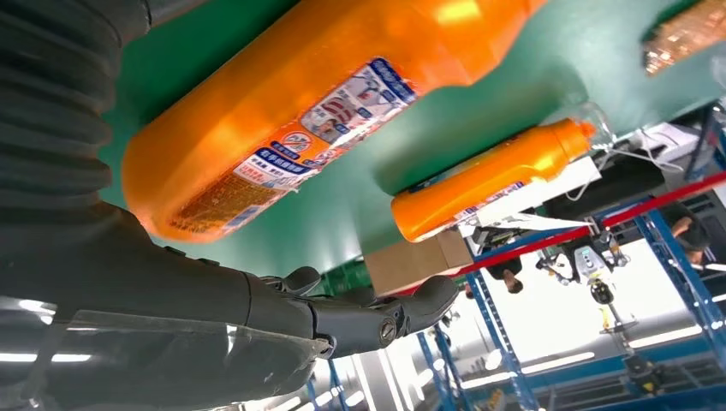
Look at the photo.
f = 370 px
Can you tell how far the spot at pixel x=348, y=277 is from the camera?
2.93 metres
Judging from the image, how far is the spot at pixel x=243, y=44 from the spot at pixel x=555, y=253?
4.20 metres
How far does the camera sit from the spot at pixel x=555, y=253?
3.82 metres
depth of the spot at pixel x=243, y=44
0.21 metres
